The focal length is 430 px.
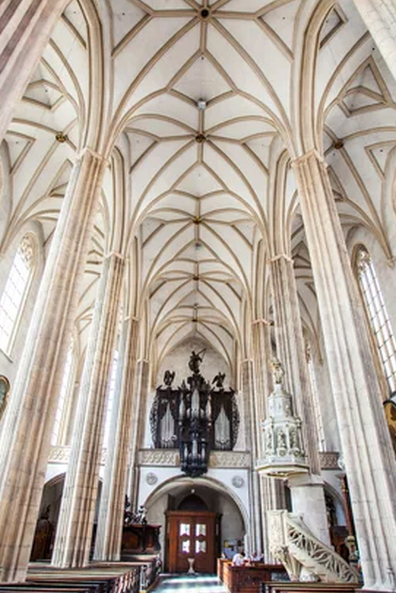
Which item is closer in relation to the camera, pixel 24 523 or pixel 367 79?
pixel 24 523

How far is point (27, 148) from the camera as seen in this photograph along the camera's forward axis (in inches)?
542

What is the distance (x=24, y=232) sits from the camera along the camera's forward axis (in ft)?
51.9

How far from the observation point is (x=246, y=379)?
22091mm

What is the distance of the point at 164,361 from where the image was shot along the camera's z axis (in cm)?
2841

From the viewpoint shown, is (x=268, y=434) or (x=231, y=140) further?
(x=231, y=140)

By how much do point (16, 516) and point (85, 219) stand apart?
5874 millimetres

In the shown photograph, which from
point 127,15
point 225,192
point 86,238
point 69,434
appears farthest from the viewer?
point 69,434

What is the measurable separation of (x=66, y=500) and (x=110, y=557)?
4043 millimetres

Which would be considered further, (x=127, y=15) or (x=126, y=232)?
(x=126, y=232)

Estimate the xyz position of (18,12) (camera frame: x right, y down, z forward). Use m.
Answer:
(-2.47, -3.91, 5.72)

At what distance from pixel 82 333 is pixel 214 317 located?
26.3 ft

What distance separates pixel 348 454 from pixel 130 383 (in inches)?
416

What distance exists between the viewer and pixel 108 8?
35.7ft

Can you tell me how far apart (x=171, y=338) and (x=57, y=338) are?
20.4m

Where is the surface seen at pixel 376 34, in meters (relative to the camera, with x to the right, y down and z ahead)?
(2.63, -3.87, 6.19)

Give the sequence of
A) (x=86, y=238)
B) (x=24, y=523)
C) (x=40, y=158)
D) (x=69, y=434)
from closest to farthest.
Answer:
1. (x=24, y=523)
2. (x=86, y=238)
3. (x=40, y=158)
4. (x=69, y=434)

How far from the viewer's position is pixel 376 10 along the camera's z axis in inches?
253

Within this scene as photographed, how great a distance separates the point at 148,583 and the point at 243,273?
1289 centimetres

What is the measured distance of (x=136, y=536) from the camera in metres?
17.5

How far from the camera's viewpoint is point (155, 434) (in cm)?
2303

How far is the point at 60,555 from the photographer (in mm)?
9524

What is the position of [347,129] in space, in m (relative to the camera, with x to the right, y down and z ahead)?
(4.90, -5.52, 13.90)
